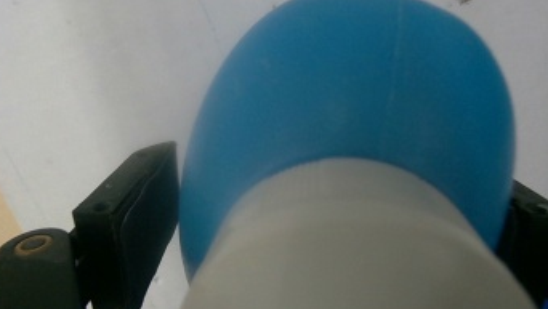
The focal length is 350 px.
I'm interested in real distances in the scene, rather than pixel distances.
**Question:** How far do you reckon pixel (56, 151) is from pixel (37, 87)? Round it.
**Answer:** about 5 cm

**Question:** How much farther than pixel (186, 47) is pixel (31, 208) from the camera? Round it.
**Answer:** about 6 cm

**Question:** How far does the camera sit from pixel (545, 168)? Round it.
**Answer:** about 21 cm

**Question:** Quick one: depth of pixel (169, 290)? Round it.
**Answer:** about 28 cm

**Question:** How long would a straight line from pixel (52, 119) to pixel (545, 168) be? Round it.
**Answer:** about 32 cm

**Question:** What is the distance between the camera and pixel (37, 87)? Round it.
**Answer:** about 23 cm

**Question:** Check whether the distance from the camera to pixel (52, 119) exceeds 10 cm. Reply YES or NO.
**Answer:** YES

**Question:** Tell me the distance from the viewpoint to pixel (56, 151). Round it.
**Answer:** about 24 cm

